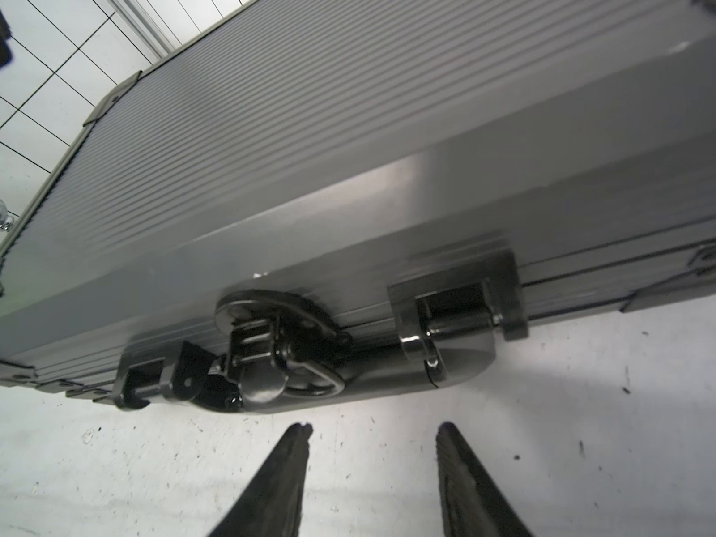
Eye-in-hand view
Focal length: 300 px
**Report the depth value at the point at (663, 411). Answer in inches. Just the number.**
4.0

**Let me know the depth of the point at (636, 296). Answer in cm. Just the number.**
9.6

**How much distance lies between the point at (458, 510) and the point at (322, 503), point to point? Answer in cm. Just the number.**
8.6

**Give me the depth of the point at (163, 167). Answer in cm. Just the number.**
13.1

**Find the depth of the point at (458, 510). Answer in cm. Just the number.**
7.6

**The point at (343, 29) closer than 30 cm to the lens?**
yes

